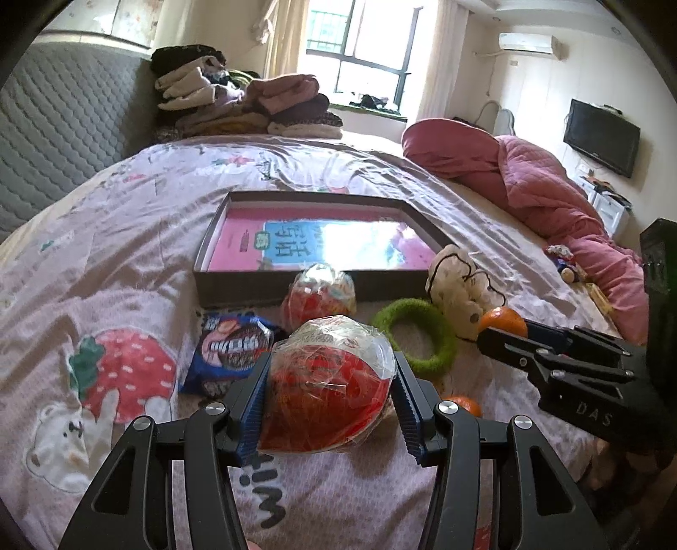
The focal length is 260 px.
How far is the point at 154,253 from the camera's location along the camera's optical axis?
257mm

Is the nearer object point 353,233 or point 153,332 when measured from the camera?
point 153,332

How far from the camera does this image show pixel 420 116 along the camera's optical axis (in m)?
2.38

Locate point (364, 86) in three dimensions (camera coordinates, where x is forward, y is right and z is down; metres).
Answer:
(2.723, 0.411, -2.745)

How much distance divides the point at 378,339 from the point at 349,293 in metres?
0.08

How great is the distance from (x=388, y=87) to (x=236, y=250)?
12.488 ft

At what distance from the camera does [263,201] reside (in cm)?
38.7

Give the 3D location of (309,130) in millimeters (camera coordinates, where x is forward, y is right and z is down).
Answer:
(1101, -124, -777)

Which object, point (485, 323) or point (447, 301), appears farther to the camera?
point (447, 301)

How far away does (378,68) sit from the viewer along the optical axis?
8.346 ft

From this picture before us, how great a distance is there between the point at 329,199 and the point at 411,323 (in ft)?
0.89

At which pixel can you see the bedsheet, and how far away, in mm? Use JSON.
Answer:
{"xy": [127, 262], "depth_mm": 234}

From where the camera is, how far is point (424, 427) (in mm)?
67

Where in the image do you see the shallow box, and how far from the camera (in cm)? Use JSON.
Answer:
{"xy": [237, 290], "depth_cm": 21.4}

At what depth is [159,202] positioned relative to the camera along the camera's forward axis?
0.36m

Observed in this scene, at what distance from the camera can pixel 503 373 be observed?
0.647 feet

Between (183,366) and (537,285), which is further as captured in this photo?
(537,285)

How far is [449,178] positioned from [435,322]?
2.731 ft

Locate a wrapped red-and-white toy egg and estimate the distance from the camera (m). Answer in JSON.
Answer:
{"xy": [328, 391], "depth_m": 0.080}

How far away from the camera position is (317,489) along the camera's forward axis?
4.56 inches

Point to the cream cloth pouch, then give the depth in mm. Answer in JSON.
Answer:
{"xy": [461, 288], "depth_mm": 213}
